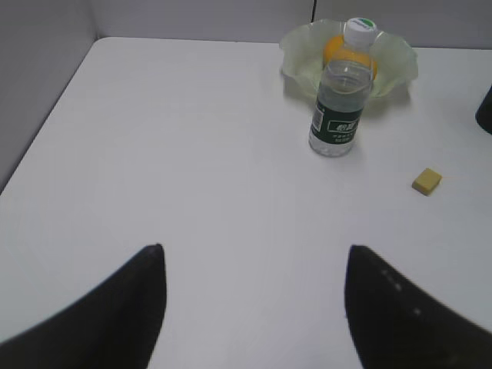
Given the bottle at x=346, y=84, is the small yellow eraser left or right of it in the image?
Right.
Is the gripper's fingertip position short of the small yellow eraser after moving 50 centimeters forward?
No.
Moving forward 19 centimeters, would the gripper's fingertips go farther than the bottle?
No.
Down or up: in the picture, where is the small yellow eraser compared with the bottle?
Down.
